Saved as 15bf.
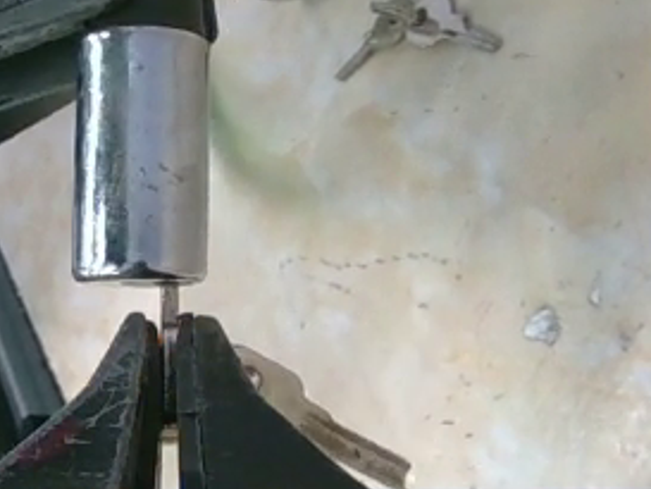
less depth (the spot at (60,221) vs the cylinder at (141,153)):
the cylinder at (141,153)
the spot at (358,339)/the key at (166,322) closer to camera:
the key at (166,322)
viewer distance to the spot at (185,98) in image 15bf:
0.14 metres
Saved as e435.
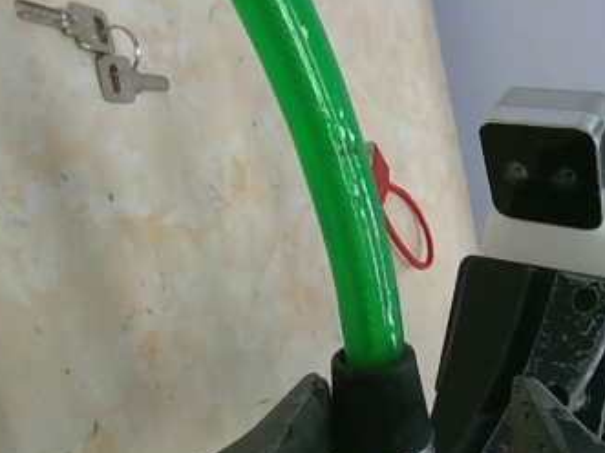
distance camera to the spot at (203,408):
0.31 metres
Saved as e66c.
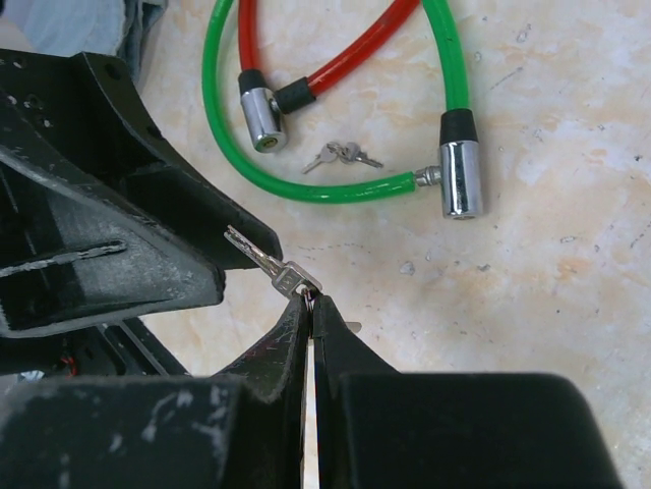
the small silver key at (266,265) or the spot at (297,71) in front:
the small silver key at (266,265)
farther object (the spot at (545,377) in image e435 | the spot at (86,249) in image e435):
the spot at (86,249) in image e435
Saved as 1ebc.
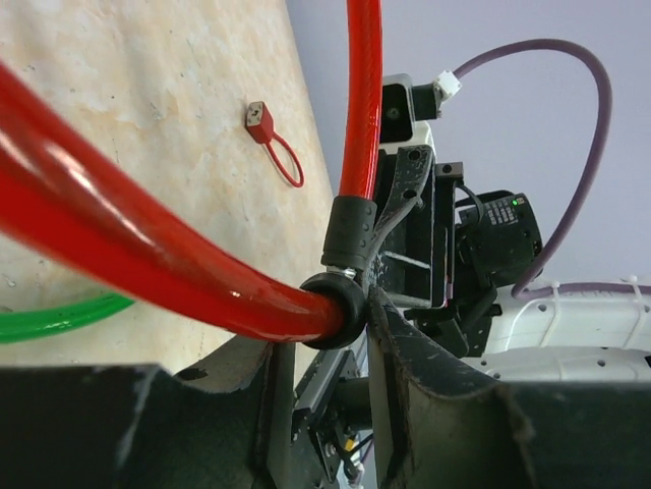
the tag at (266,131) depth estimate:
0.43 metres
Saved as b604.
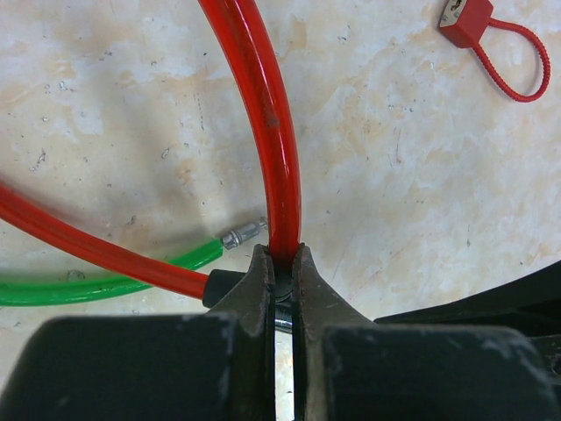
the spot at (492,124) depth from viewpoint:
0.31 metres
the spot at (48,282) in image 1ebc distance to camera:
0.18 metres
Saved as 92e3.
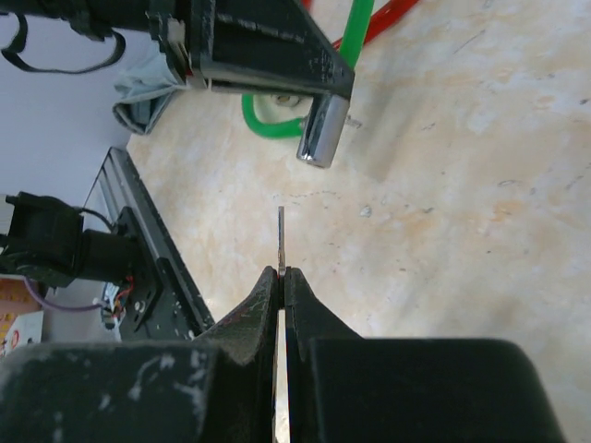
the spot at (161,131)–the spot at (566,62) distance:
0.49 metres
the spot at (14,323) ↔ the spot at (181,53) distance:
0.76 metres
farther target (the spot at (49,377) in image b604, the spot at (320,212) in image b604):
the spot at (320,212) in image b604
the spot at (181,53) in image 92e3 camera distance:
0.17 metres
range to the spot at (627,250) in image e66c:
0.19 metres
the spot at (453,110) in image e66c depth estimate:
0.21 metres
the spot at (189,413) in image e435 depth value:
0.30 metres
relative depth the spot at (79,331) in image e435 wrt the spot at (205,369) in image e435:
-0.05 metres
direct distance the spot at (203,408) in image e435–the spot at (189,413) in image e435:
0.01 metres
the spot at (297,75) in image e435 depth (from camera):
0.11 metres
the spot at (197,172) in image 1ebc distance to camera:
0.31 metres
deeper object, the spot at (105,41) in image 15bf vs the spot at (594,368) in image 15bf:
the spot at (594,368) in image 15bf
